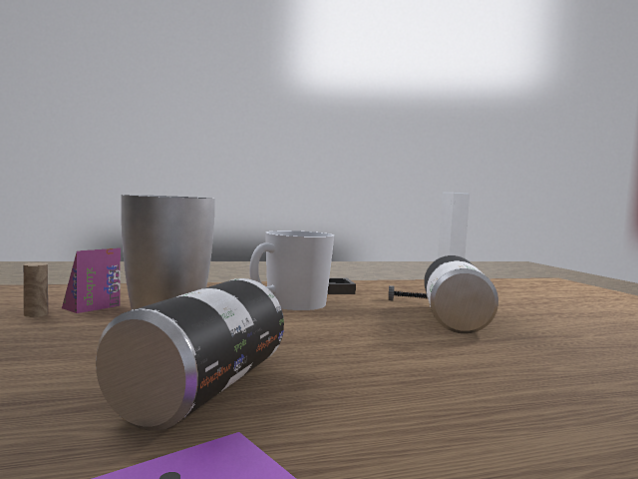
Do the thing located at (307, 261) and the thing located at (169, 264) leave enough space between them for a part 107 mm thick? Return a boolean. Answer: False
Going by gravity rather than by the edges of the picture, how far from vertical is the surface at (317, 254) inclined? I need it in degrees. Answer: 4°.
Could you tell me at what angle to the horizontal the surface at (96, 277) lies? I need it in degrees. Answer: 90°.
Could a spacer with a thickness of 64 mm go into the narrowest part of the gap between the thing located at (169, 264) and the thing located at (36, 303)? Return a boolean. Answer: True
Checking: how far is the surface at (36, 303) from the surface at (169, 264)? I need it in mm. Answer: 170 mm.
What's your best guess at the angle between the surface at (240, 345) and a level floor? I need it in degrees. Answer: 82°.
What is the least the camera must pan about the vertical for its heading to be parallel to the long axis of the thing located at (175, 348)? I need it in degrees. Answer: 19°.
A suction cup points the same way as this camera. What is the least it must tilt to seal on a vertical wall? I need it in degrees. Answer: 5°.
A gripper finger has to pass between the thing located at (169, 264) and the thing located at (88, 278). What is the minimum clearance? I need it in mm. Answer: 74 mm.
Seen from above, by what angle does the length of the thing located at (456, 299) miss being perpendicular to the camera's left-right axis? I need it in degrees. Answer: 9°.
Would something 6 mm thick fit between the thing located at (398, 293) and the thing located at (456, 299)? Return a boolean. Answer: True
